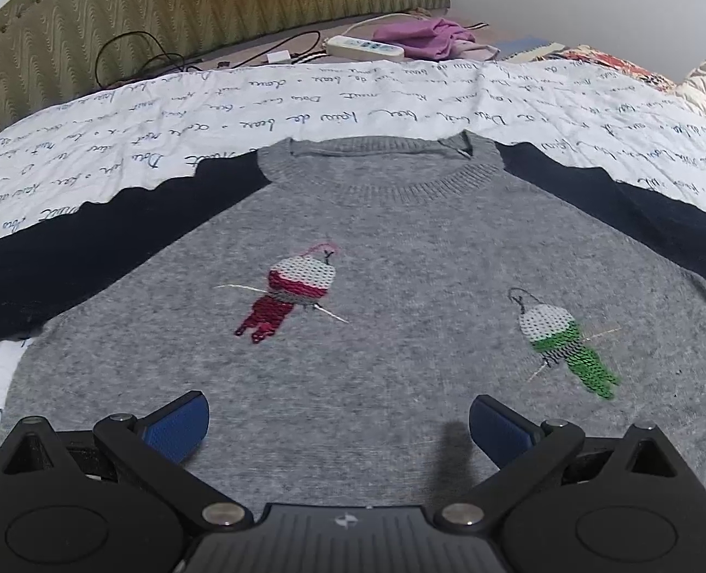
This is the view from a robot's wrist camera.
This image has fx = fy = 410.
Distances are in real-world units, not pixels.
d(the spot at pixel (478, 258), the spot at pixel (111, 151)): 37.4cm
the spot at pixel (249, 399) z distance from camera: 16.2cm
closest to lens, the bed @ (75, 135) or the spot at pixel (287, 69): The bed @ (75, 135)
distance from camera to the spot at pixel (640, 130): 40.2cm
